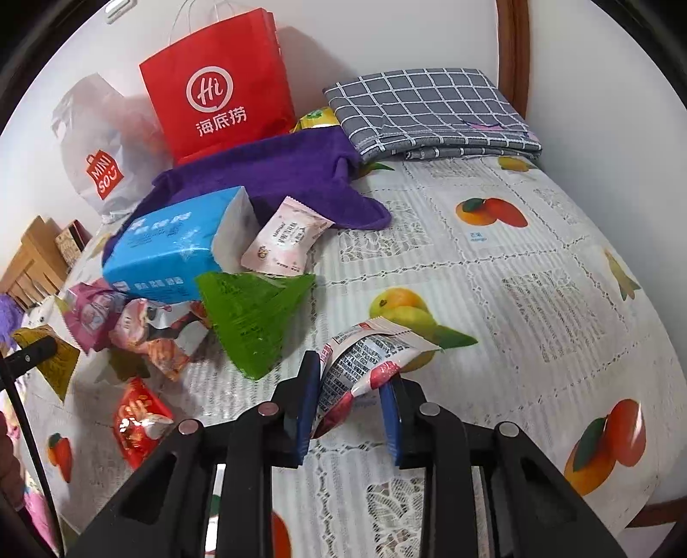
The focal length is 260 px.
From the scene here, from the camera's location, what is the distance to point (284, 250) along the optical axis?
20.1 cm

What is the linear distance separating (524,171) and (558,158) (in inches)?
7.82

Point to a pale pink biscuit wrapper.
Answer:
[284, 241]

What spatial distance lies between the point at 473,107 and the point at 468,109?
1.7cm

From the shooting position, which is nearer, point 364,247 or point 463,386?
point 463,386

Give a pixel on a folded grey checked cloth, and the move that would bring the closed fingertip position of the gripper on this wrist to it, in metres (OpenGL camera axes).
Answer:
(430, 112), offset (0.131, 0.331, -0.216)

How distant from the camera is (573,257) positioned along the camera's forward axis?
7.24 inches

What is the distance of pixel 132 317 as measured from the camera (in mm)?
140

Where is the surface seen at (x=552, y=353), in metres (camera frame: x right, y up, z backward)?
(0.138, -0.042, -0.138)

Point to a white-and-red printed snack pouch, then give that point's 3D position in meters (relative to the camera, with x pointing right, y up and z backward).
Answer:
(365, 361), at (0.006, -0.025, -0.093)

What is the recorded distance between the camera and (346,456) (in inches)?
4.83

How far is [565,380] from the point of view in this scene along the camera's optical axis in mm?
124

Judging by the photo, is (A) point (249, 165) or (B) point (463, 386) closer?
(B) point (463, 386)

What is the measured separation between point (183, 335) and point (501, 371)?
0.669 ft

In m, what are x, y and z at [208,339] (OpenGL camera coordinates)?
(-0.107, -0.036, -0.179)

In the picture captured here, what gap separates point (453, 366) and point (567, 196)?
308mm

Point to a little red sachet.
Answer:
(138, 421)

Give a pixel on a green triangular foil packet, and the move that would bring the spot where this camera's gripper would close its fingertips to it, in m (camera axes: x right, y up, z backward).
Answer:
(253,313), offset (-0.056, 0.024, -0.017)

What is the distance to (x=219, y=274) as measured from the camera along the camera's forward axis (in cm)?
13.6

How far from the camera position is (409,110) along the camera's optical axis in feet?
1.135

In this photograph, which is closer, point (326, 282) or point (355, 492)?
point (355, 492)

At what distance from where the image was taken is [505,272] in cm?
18.6
